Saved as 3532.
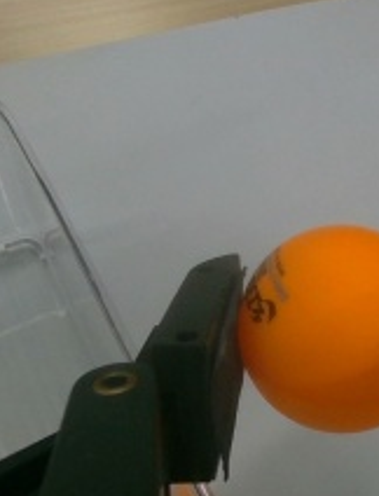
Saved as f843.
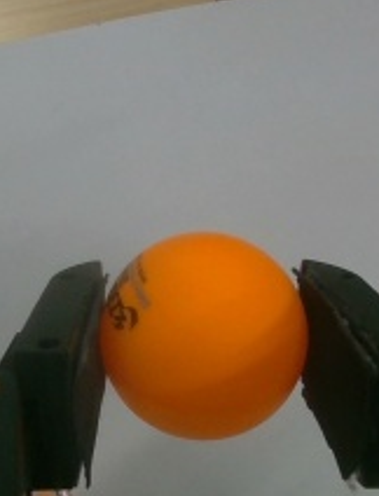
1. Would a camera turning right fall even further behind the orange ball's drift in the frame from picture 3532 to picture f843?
yes
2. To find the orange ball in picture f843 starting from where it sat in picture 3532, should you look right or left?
left
